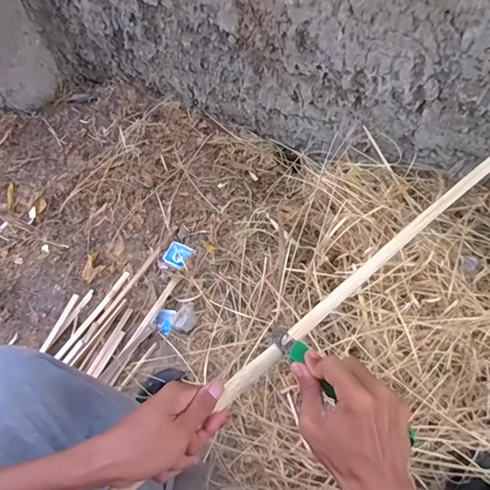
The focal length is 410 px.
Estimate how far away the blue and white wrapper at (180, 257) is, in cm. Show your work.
Endpoints: (184, 244), (169, 267)
Actual size ≈ 6.7 cm
Size in pixels = sqrt((184 - 169)^2 + (267 - 244)^2) = 27 px
Distance from the camera = focal length * actual size / size in pixels = 410 * 6.7 / 27 = 101.7 cm
